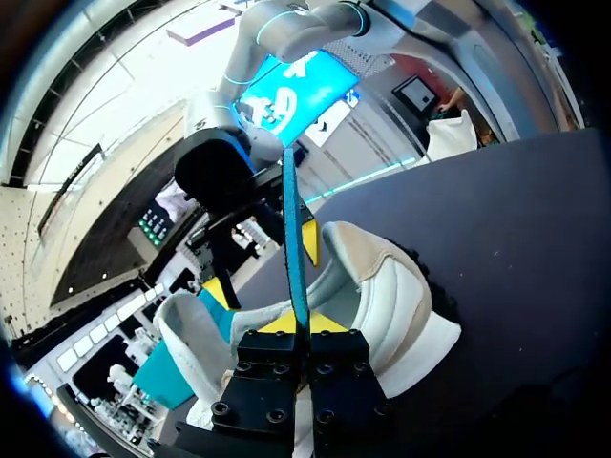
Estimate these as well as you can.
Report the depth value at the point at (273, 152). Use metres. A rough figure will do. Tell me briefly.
The point at (273, 152) sits about 0.36 metres away.
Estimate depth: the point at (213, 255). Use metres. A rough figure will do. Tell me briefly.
The depth is 0.19 metres.
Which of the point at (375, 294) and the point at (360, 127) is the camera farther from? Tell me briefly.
The point at (360, 127) sits farther back.
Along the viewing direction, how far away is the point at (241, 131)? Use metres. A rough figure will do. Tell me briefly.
About 0.24 metres from the camera.
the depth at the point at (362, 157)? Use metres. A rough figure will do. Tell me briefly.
I'd estimate 3.97 metres.
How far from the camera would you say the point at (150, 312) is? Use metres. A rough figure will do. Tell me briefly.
The point at (150, 312) sits about 5.15 metres away.
